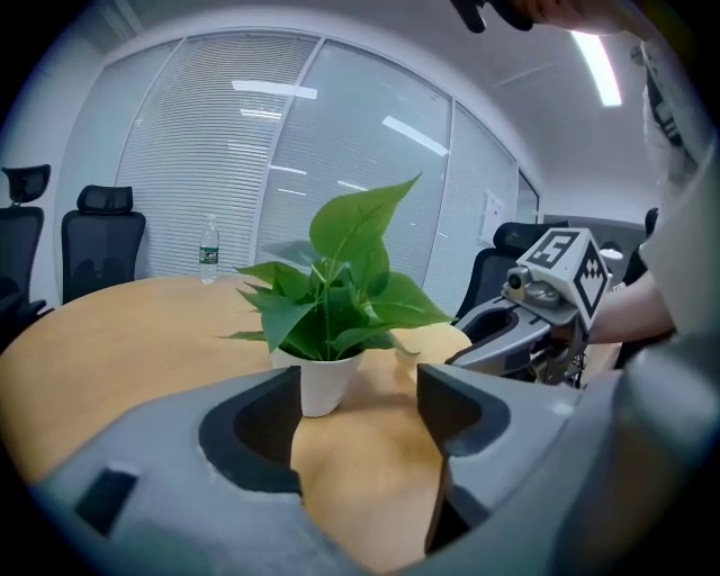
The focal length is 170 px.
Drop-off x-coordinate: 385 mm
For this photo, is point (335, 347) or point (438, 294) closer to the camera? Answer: point (335, 347)
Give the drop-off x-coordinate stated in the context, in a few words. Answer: 385 mm
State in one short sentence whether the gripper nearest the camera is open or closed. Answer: The gripper is open.
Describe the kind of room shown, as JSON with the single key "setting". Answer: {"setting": "office meeting room"}
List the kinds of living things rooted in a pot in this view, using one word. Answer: Plant
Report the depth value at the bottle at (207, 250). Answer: 45.1 centimeters
